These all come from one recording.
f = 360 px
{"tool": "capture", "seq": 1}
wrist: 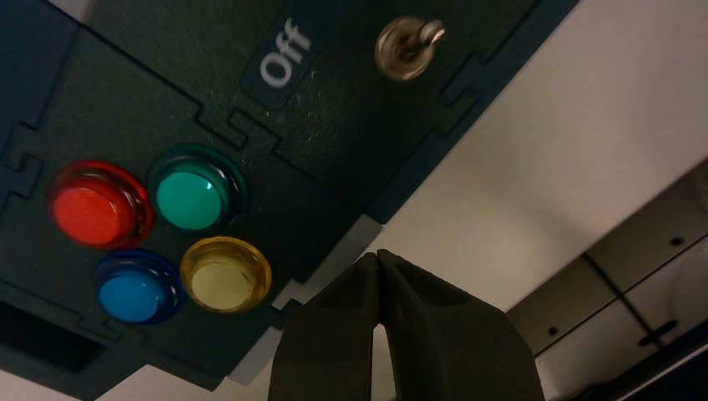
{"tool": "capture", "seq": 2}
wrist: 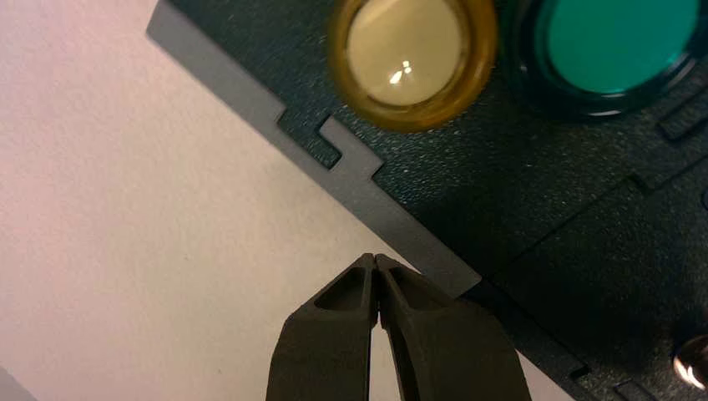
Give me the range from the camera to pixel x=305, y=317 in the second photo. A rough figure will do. 8 centimetres
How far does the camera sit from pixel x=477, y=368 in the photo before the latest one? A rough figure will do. 7 centimetres
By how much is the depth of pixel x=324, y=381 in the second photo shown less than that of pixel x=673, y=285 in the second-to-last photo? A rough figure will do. 19 centimetres
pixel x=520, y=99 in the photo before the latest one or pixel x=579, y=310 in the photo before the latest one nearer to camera pixel x=520, y=99 in the photo before the latest one
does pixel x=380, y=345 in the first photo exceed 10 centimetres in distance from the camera yep
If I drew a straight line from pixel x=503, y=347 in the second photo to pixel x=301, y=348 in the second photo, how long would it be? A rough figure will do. 4 centimetres
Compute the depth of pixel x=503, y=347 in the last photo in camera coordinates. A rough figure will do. 7 centimetres
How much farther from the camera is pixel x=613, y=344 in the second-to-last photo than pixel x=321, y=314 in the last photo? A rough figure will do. 19 centimetres
